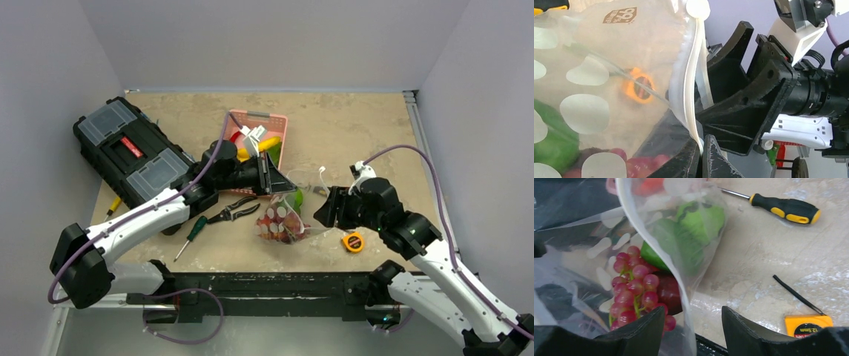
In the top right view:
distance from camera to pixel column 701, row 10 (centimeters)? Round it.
About 15 centimeters
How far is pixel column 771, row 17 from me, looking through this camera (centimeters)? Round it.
About 63 centimeters
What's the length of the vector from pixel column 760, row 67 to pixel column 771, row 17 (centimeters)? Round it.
About 45 centimeters
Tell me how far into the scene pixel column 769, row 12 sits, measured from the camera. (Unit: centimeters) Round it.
About 63 centimeters
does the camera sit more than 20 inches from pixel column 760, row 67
No
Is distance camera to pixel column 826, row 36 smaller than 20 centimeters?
No
